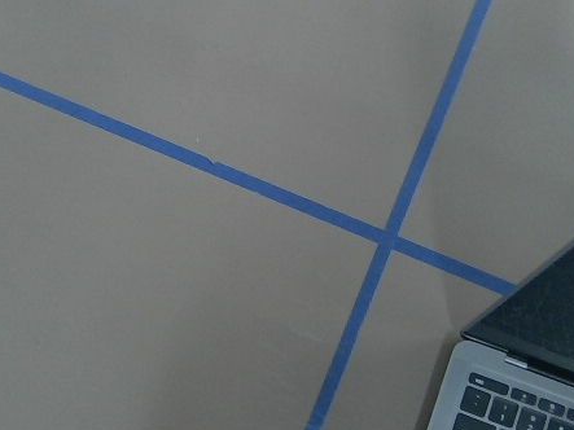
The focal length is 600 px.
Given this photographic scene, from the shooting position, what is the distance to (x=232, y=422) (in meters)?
0.410

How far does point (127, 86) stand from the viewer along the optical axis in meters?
0.427

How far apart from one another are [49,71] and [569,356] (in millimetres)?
403

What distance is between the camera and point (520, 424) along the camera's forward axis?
40.4 cm

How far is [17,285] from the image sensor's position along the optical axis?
0.416 metres

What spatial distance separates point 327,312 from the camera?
0.417m

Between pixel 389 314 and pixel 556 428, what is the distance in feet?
0.424

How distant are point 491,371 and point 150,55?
321 mm

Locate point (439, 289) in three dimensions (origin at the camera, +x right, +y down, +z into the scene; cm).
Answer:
(10.5, 5.1, 41.9)

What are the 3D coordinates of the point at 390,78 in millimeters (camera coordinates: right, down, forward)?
(73, -97, 429)

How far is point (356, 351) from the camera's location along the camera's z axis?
1.361 feet

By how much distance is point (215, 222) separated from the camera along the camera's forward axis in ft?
1.379

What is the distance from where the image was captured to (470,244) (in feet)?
1.381

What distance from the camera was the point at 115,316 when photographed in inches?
16.34

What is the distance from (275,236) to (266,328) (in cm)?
6.4

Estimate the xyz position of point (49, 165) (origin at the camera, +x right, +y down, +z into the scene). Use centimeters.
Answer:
(-16.9, -3.6, 42.2)

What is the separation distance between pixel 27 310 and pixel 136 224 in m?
0.097

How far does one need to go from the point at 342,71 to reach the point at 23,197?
0.800ft
